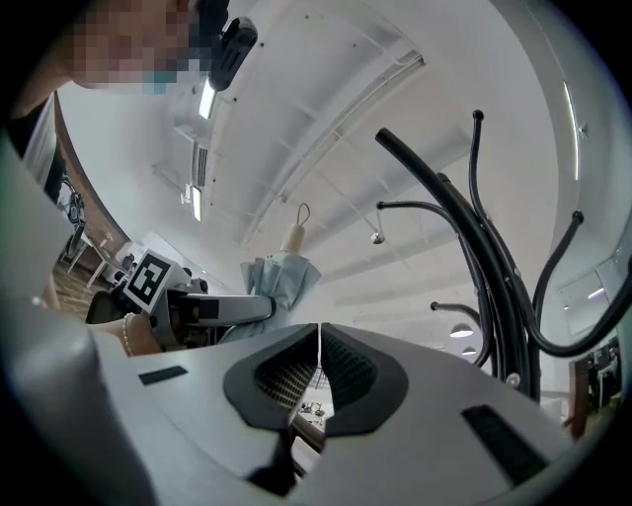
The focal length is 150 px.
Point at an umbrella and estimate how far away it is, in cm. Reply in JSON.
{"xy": [283, 277], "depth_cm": 16.8}
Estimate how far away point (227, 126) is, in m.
1.723
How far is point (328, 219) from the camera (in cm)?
296.9
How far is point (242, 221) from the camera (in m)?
3.606
